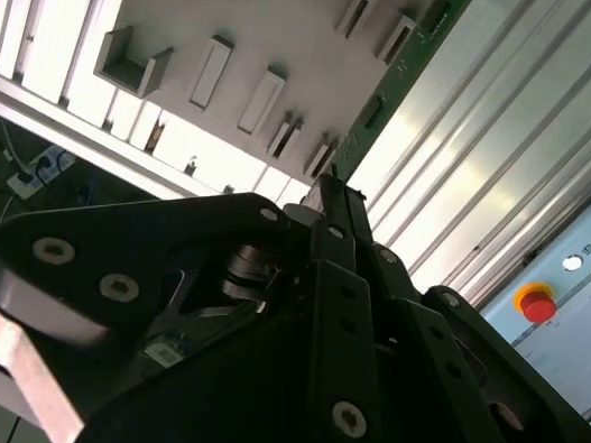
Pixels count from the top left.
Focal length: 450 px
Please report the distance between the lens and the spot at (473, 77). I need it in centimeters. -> Approximately 35.5 centimeters.
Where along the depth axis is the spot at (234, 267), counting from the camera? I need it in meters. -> It's roughly 0.111 meters from the lens.
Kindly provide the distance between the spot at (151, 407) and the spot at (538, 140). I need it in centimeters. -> About 40.2 centimeters.
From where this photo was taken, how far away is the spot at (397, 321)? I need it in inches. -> Estimated at 3.9 inches.
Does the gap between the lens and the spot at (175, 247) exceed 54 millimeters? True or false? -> true
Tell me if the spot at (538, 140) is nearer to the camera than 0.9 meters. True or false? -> true
